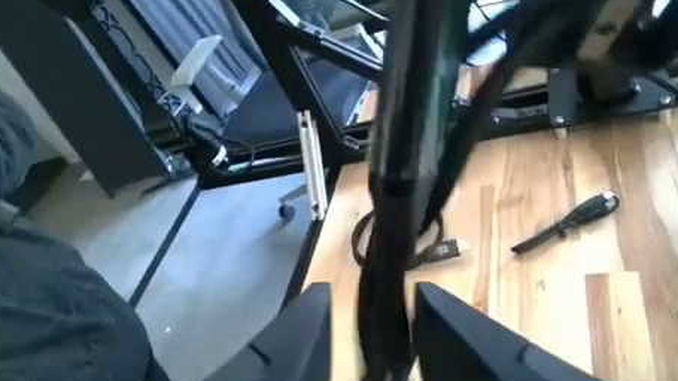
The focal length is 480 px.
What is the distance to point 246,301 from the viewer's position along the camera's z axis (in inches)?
73.65

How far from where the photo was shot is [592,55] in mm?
172

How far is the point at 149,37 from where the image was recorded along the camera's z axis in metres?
2.684

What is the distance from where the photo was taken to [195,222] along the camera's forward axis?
97.06 inches

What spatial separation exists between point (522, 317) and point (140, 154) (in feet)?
9.428

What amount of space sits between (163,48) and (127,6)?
26.6 cm

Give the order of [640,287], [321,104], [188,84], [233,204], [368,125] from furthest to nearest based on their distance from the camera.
[233,204] → [188,84] → [368,125] → [321,104] → [640,287]

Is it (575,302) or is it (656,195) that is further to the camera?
(656,195)

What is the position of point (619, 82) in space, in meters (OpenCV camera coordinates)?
(0.320, -0.123, 0.560)

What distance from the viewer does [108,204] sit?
3058mm

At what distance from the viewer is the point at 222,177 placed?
2.790 feet

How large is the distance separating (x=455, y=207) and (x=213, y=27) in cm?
277.2

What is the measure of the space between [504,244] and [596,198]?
0.103m

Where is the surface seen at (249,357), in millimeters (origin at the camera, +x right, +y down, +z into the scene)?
(-13, 24, 68)

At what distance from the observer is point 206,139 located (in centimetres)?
82.0

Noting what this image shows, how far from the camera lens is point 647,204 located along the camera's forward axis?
1.579 feet

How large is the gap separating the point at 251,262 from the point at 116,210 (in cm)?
138.5

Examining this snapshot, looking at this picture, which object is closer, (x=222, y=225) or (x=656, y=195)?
(x=656, y=195)

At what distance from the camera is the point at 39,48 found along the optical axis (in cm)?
255.3

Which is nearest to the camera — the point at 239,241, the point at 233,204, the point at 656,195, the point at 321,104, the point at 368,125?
the point at 656,195

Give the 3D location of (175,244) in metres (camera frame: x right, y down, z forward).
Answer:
(-0.825, 0.275, 2.398)

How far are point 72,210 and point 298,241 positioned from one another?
205.8 cm

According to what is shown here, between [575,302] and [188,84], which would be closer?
[575,302]
